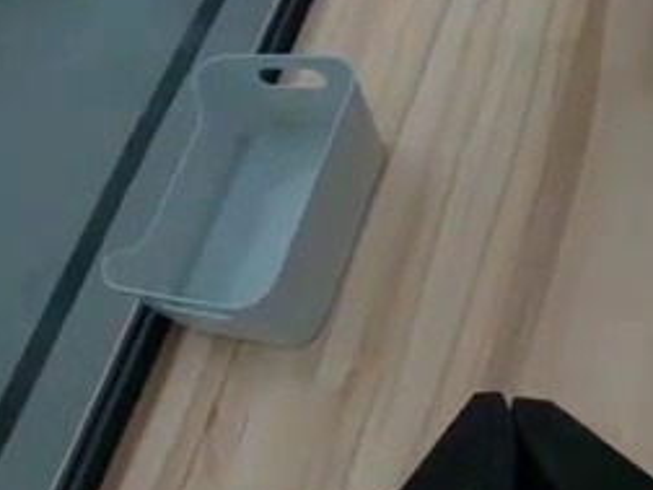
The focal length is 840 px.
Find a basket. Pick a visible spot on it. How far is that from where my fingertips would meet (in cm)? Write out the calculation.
Where the fingertips would meet: at (518, 441), depth ≈ 11.0 cm
Basket: at (242, 198), depth ≈ 65.5 cm
Forward = object depth - fingertip depth = 65.5 - 11.0 = 54.5 cm
Right of the fingertips ≈ -16.5 cm
Down from the fingertips ≈ -9.5 cm
Distance = sqrt(forward^2 + right^2 + down^2) = sqrt(54.5^2 + (-16.5)^2 + (-9.5)^2) = 57.7 cm
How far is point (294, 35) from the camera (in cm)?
72.3
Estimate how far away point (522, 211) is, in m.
0.571
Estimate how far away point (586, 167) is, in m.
0.571
